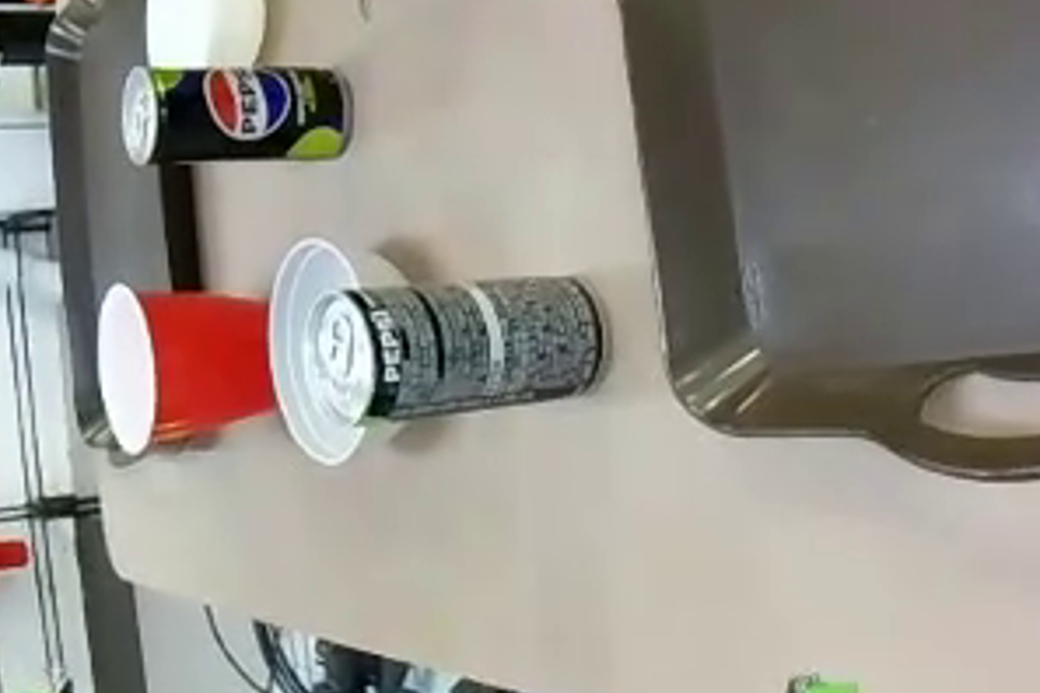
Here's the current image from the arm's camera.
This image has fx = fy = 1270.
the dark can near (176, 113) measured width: 46 mm.
